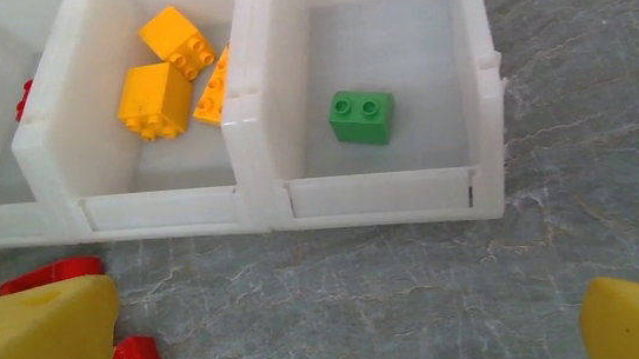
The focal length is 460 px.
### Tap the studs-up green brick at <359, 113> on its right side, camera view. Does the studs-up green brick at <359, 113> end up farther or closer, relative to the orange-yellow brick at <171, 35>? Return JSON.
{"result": "closer"}

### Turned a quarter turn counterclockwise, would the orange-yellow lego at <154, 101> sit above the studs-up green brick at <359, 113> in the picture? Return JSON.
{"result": "no"}

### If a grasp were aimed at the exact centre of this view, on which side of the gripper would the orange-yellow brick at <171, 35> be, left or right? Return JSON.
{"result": "left"}

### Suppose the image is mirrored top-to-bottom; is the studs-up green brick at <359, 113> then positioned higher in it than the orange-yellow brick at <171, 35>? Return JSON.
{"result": "yes"}

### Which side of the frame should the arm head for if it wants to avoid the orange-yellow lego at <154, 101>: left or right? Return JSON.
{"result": "right"}

